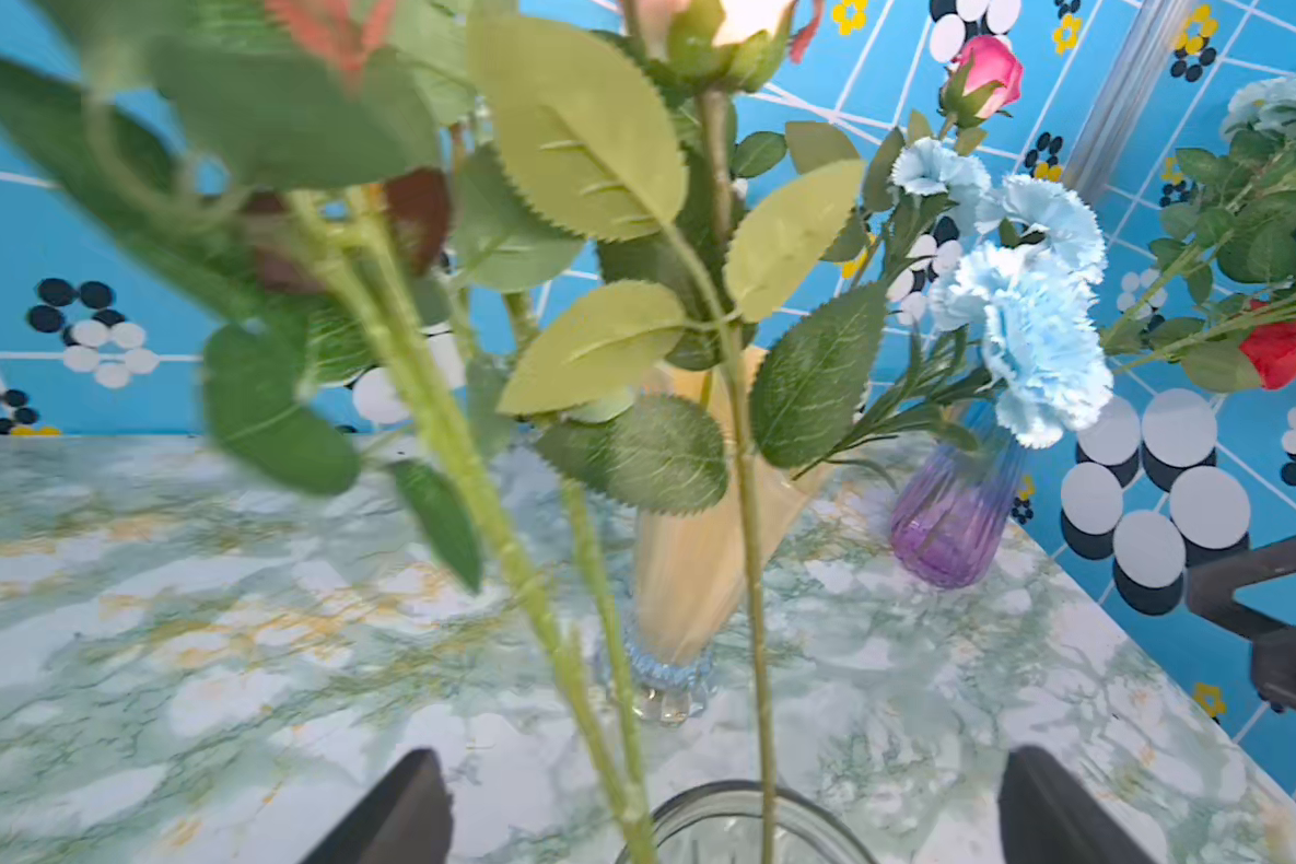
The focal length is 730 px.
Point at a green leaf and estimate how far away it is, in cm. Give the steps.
Position in the image: (803, 399)
Edge pixels: (774, 463), (854, 288)
Apparent size = sqrt((854 - 774)^2 + (463 - 288)^2) = 192 px
Physical size: about 5.1 cm
Depth = focal length * physical size / apparent size = 730 * 5.1 / 192 = 19.4 cm
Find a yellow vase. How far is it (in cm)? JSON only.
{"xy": [687, 586], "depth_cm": 45.7}
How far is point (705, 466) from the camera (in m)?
0.207
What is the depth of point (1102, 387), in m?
0.270
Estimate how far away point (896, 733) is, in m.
0.563
